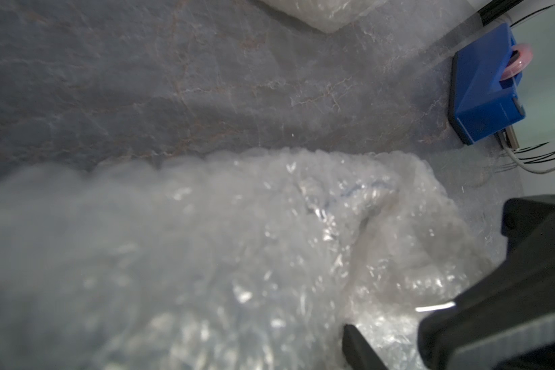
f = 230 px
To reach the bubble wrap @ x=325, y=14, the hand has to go right.
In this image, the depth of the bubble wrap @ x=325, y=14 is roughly 4.8 in.
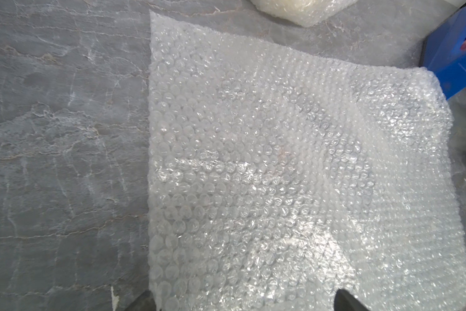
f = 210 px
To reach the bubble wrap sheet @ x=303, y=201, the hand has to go right.
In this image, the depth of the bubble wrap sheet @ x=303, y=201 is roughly 8.1 in.
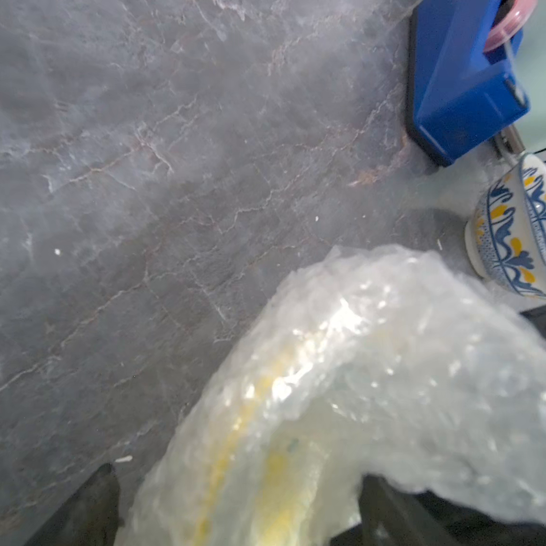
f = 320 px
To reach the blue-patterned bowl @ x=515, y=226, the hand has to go right.
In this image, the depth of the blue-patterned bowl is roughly 9.4 in.
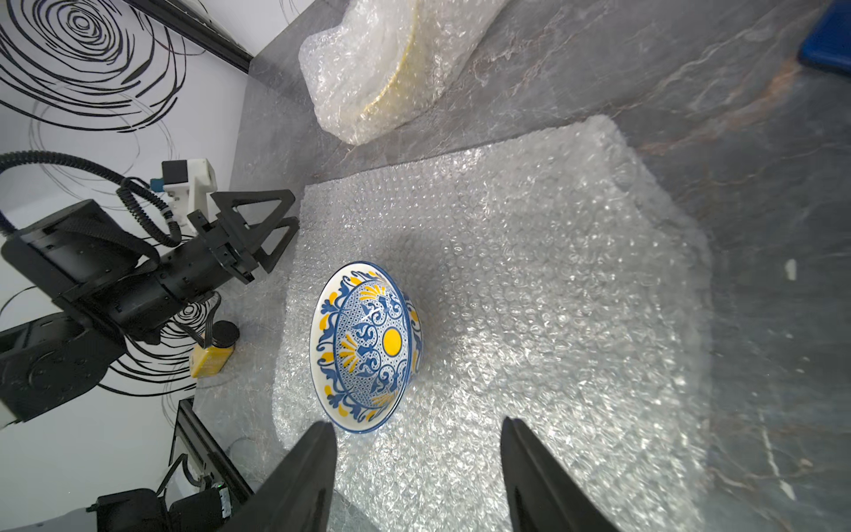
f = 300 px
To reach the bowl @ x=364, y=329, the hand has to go left.
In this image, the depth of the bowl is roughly 11.1 in.
